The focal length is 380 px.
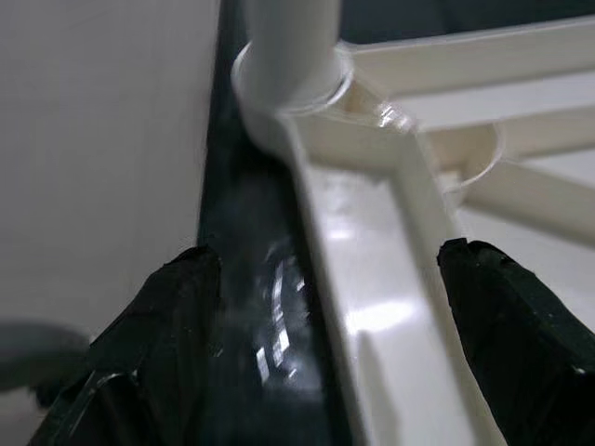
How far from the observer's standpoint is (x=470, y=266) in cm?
8.5

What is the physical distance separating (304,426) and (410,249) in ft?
0.304

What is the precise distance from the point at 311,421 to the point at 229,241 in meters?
0.090

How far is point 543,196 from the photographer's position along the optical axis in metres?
0.189

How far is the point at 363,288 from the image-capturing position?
0.174 m

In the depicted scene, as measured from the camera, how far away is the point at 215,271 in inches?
3.94

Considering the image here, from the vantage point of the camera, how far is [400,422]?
144mm

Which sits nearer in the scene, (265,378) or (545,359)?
(545,359)

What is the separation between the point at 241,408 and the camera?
0.154 metres

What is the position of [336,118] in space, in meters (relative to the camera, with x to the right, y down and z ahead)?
(0.017, -0.049, 0.183)

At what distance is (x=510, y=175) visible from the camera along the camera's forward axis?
18.8 centimetres

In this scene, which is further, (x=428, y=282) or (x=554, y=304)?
(x=428, y=282)

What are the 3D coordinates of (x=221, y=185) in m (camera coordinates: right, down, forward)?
(-0.043, -0.019, 0.205)

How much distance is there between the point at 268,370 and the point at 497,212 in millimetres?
142

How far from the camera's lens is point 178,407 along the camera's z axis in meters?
0.071

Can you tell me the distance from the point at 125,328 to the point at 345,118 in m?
0.147
